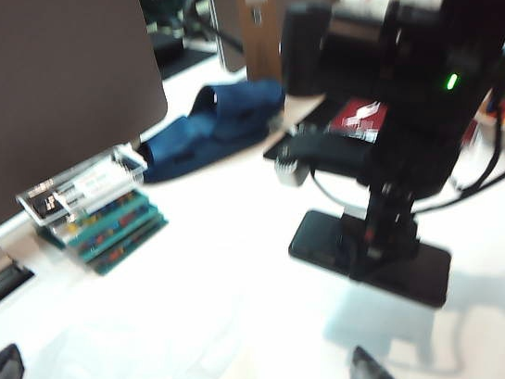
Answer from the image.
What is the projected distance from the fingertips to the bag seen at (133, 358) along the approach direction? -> ~244 mm.
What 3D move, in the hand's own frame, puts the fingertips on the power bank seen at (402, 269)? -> 163 mm right, then 159 mm down, then 228 mm forward.
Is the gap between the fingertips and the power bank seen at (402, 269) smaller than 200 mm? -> No.
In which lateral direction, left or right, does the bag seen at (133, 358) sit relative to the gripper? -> Left.
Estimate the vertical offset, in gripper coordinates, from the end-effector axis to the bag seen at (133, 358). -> 296 mm down.
